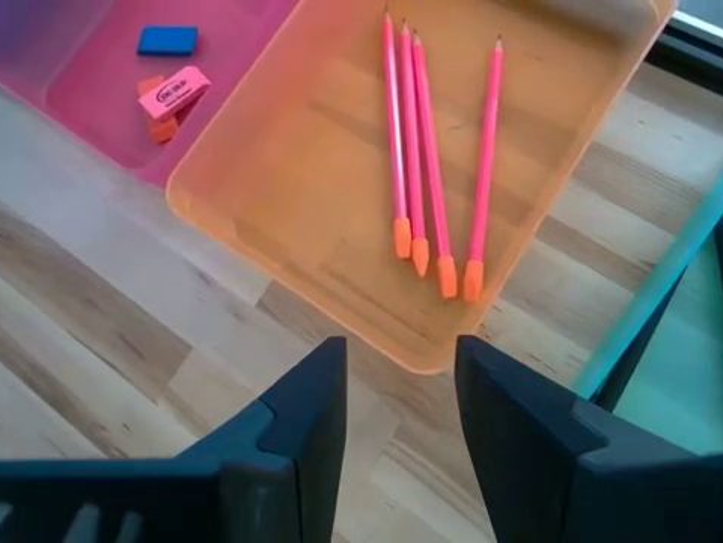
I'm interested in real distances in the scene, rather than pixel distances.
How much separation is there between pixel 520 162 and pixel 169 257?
0.246 meters

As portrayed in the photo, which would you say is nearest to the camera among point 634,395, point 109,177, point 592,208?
point 634,395

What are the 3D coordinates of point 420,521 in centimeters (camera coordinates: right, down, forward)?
(3.4, 14.4, 28.0)

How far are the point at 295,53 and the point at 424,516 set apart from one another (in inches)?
11.58

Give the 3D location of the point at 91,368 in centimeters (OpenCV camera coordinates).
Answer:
(-18.4, 6.6, 32.8)

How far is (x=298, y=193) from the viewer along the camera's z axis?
0.336 metres

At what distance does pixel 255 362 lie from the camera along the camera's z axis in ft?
1.030

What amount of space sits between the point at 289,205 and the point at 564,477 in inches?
11.50

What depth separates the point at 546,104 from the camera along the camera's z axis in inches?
12.74

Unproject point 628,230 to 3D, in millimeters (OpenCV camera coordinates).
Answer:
(165, -26, 301)

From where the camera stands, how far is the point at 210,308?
1.071 ft

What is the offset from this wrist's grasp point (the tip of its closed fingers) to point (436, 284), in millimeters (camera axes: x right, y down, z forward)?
(37, -11, 200)

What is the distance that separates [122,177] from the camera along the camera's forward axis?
0.359 m

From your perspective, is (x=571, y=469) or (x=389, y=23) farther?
(x=389, y=23)

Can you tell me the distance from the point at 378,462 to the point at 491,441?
224 millimetres

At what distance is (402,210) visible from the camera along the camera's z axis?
31.5 cm

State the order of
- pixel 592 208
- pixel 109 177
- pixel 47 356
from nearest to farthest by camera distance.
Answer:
pixel 592 208 → pixel 47 356 → pixel 109 177

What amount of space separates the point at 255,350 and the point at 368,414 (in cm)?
8.3

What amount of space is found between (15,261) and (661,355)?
1.441ft

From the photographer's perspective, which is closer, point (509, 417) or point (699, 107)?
point (509, 417)

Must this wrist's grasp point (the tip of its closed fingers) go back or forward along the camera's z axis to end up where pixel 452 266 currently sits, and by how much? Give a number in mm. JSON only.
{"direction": "forward", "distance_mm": 193}

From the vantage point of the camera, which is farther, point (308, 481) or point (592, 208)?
point (592, 208)

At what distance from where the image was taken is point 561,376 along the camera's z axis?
0.287 meters

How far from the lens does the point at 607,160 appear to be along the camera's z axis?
312mm

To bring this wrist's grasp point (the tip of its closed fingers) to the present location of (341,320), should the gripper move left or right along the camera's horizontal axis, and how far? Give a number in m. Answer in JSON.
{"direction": "left", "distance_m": 0.023}

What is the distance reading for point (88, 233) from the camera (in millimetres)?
352

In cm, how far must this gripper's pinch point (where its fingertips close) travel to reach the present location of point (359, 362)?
20.0
